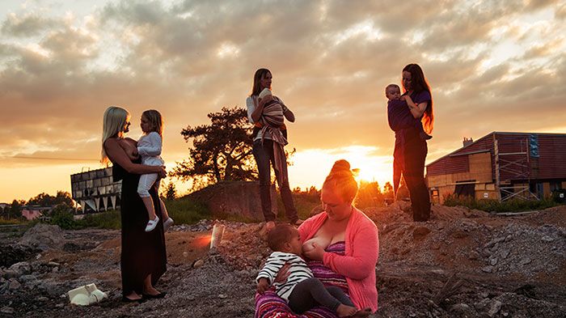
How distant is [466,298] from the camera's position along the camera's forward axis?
5453mm

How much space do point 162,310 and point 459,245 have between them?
4732 mm

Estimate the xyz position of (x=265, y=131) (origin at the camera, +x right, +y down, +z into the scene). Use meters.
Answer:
(-0.22, -0.35, 6.76)

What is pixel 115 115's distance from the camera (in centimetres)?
542

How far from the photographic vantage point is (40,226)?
15914 millimetres

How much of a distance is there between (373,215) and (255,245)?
321cm

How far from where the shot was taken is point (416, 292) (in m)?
5.49

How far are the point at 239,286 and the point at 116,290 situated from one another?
5.74ft

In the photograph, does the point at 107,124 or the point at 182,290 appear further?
the point at 182,290

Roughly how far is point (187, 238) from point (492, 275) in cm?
560

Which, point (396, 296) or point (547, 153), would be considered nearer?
point (396, 296)

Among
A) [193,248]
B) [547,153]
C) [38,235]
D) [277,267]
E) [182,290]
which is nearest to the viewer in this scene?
[277,267]

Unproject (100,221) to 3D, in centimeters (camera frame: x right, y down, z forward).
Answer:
(-728, 248, 2089)

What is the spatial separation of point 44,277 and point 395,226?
5.97 metres

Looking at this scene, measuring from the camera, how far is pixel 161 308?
5.59 metres

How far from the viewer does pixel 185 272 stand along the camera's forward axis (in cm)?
782

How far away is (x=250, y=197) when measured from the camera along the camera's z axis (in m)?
20.1

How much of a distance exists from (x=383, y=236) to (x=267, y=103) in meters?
3.71

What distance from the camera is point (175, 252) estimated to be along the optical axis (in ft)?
31.0

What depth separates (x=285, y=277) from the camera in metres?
2.76

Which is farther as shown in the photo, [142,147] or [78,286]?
[78,286]

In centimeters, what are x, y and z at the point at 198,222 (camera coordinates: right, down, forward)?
(-275, 205, 1703)

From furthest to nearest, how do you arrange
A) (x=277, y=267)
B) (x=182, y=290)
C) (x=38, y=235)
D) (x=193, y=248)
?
(x=38, y=235) > (x=193, y=248) > (x=182, y=290) > (x=277, y=267)
